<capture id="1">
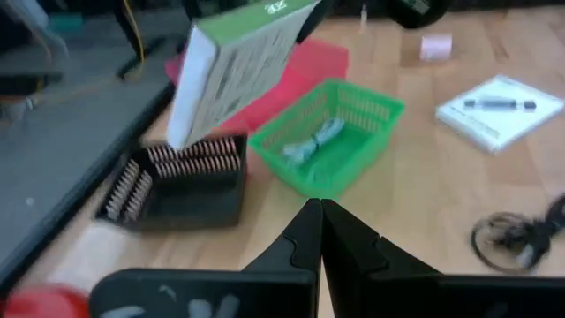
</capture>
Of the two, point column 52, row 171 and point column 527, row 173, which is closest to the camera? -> Point column 527, row 173.
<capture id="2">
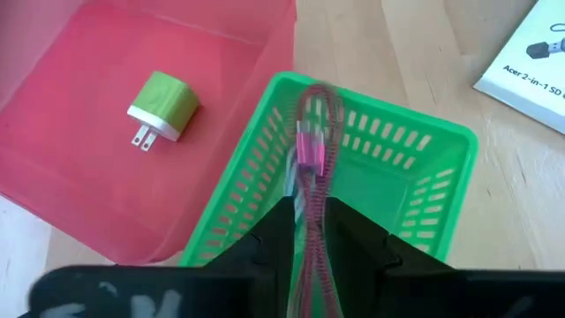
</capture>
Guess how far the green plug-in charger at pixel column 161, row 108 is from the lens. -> About 20.1 cm.
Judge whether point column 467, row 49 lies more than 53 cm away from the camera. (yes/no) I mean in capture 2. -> No.
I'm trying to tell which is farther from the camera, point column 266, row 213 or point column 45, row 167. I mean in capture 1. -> Point column 45, row 167.
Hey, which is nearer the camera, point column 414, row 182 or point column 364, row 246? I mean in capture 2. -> Point column 364, row 246.
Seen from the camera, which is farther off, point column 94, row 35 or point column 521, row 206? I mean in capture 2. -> Point column 94, row 35.
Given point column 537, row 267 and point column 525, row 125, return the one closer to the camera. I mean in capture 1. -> Point column 537, row 267.
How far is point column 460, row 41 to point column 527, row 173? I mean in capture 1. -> About 30.0 cm.
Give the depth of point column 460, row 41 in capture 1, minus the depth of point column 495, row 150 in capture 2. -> 30.3 cm.
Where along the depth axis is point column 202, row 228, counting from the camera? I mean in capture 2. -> About 14.4 cm.
